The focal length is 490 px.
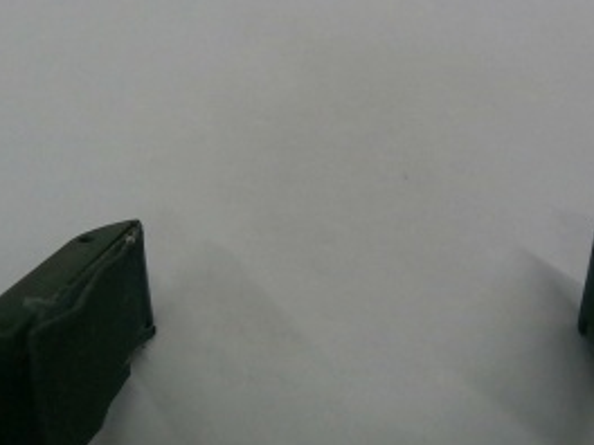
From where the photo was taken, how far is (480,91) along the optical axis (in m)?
0.12

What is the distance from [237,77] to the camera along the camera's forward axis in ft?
0.43

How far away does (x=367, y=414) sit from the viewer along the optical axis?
9.3cm

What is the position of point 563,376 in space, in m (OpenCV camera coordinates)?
(0.053, 0.031, 0.094)

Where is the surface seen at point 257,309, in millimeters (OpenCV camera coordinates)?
(-8, 18, 102)

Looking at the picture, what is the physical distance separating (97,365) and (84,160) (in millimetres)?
64

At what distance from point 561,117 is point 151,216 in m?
0.10

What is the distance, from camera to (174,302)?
10.4 centimetres

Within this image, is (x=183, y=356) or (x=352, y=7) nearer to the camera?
(x=183, y=356)

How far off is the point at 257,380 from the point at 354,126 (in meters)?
0.06

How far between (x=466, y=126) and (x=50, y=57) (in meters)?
0.11

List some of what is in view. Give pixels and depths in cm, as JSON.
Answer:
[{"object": "tabletop", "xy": [318, 82], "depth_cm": 12.8}]

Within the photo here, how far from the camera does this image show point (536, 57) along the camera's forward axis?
13.0cm

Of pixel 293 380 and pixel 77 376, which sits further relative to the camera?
pixel 293 380

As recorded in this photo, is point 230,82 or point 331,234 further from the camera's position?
point 230,82

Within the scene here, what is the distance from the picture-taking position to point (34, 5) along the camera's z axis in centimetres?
14.5

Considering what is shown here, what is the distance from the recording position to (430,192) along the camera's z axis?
0.11 metres

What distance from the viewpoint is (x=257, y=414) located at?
0.307 ft
